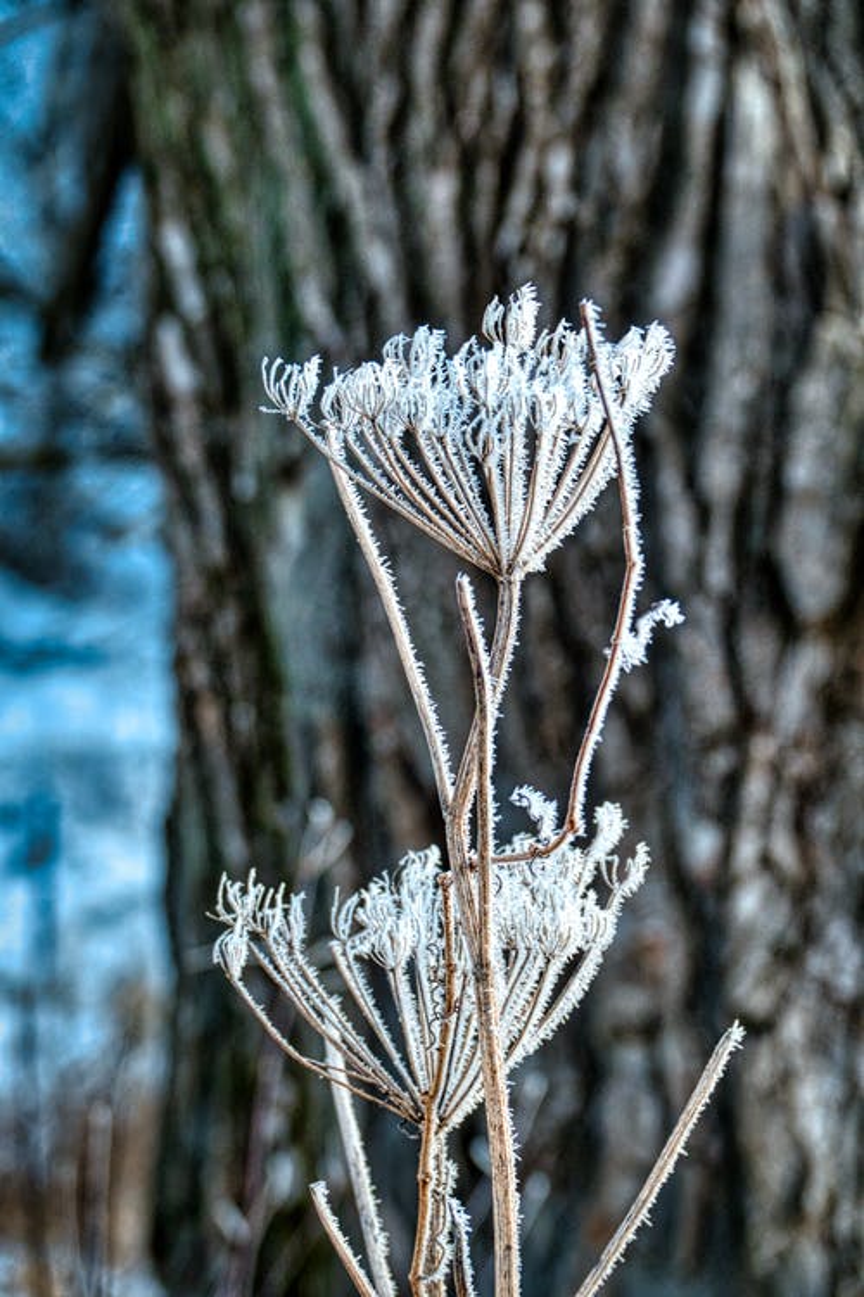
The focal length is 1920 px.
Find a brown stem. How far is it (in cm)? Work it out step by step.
Location: (619, 629)
Edge pixels: (572, 836), (588, 303)
Size in pixels = sqrt((588 - 572)**2 + (836 - 303)**2) = 533 px
Real size ~ 9.2 cm
Depth = focal length * real size / size in pixels = 1920 * 9.2 / 533 = 33.1 cm
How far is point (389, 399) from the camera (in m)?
0.343
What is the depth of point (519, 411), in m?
0.340
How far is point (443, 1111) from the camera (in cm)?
35.8
